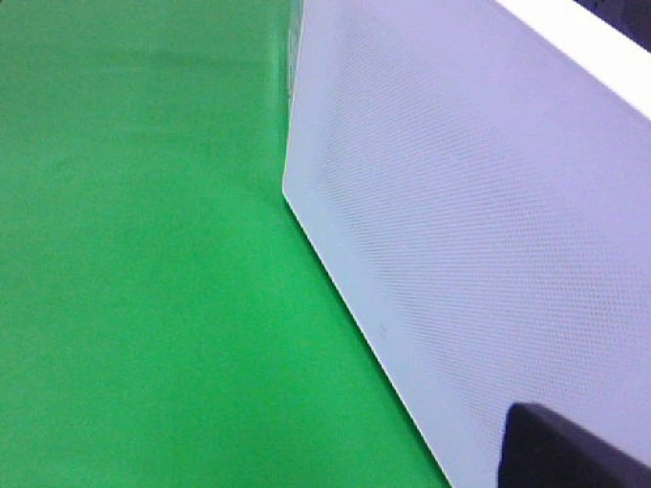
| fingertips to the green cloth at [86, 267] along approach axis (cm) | 37.3 |
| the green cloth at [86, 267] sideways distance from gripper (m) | 0.120 left |
